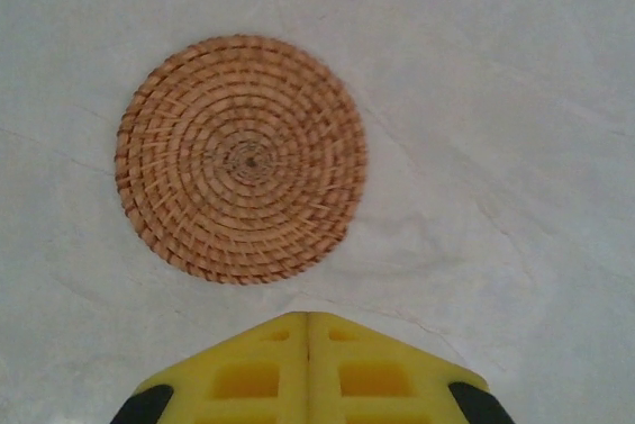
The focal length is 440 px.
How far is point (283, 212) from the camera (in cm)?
19.3
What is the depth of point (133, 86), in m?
0.18
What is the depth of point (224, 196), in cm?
18.9
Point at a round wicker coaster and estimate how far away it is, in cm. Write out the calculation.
Location: (242, 146)
Edges: (117, 150), (365, 168)
Span in pixels = √((365 - 117)² + (168 - 150)²) = 249 px
Physical span ≈ 10.6 cm
Depth = focal length · physical span / span in pixels = 440 · 10.6 / 249 = 18.7 cm
